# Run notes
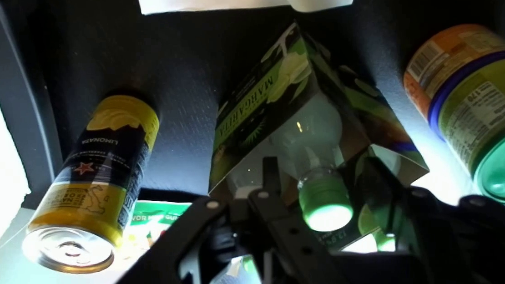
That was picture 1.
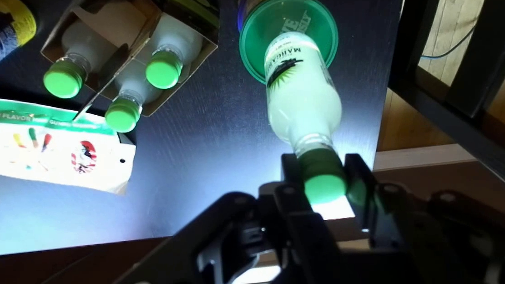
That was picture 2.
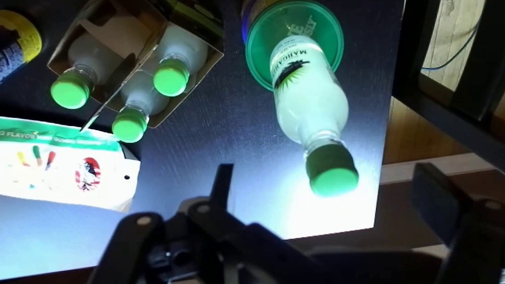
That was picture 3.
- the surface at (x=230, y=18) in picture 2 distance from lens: 40.2 cm
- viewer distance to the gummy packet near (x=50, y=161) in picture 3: 46.8 cm
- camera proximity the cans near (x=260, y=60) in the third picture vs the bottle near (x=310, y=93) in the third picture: the bottle
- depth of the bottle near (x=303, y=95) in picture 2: 20.0 cm
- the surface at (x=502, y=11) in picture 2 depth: 32.4 cm
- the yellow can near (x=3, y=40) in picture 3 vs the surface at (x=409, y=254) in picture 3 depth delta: 23.6 cm
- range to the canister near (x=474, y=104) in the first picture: 21.8 cm
